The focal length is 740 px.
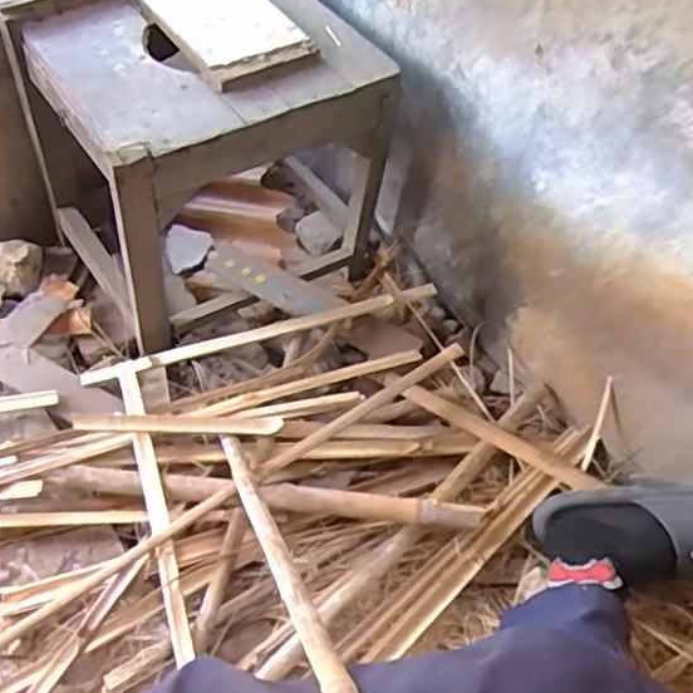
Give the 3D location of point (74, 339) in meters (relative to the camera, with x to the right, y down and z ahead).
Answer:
(-0.439, -0.011, 1.166)

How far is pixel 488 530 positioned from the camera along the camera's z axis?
1.031 meters

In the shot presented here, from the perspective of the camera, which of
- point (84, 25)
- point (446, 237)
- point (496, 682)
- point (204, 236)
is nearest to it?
point (496, 682)

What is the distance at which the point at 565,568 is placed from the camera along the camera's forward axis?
0.933m

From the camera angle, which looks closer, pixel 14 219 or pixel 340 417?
pixel 340 417

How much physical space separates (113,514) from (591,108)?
790 mm

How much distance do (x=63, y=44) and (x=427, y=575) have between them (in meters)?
0.884

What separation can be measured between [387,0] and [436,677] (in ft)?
2.961

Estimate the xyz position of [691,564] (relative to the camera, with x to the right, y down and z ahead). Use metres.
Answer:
(0.417, 0.263, 0.937)

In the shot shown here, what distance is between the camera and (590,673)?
566mm

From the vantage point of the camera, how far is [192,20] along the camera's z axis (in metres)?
0.980

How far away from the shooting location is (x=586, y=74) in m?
0.857

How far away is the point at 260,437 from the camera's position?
1054 millimetres

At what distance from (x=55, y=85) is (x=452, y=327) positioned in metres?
0.725

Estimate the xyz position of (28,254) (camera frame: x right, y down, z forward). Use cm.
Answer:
(-55.8, -16.2, 125.6)

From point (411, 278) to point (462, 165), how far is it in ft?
0.832

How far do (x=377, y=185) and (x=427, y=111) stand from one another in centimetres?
15.0

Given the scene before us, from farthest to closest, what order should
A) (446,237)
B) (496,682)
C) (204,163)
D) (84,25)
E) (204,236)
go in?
(204,236) > (446,237) > (84,25) > (204,163) > (496,682)

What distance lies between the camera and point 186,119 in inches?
36.49

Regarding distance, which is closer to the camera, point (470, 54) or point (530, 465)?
point (470, 54)

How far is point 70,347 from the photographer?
3.838ft

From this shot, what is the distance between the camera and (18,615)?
89.7 cm

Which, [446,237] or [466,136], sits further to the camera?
[446,237]
